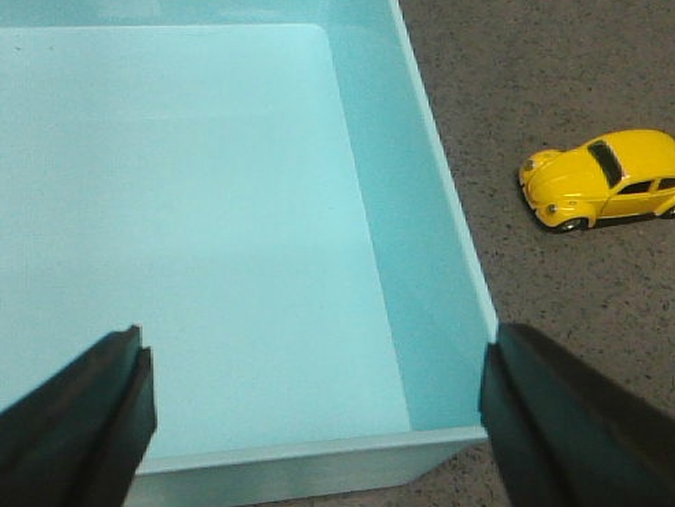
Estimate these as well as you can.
Operator: Which is further off, point (x=393, y=247) or point (x=453, y=300)?
Robot: point (x=393, y=247)
Operator: Check the photo: how much farther is point (x=641, y=55) than point (x=279, y=230) in mm?
Robot: 111 mm
Operator: how far away is point (x=19, y=447) from point (x=641, y=55)
Use mm.
Robot: 488 mm
Operator: If you stretched a string from point (x=526, y=411) straight to point (x=253, y=487), how long would it be in mm?
Robot: 167 mm
Operator: Estimate depth: point (x=526, y=411). Use mm.
Robot: 102 mm
